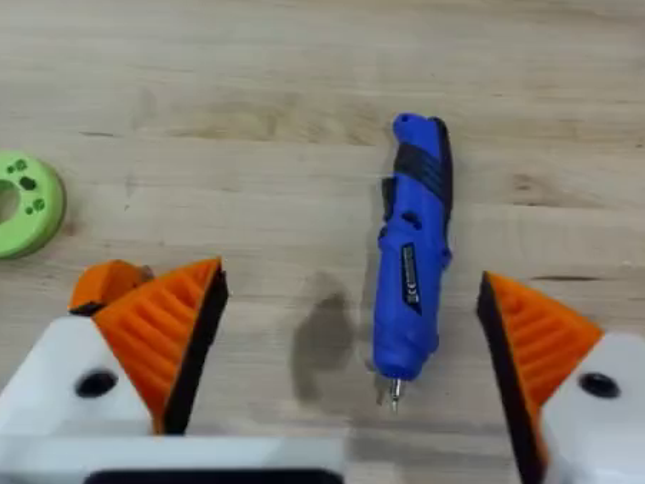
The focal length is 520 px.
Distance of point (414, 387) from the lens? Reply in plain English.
The camera is 40.2 cm from point (414, 387).
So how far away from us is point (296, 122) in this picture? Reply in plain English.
Roughly 45.0 cm.
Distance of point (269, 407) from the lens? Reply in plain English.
40.5 cm.
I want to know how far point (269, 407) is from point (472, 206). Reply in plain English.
22.7 cm
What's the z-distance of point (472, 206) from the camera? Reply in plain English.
42.7 cm from the camera.
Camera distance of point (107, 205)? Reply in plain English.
Its depth is about 44.5 cm.
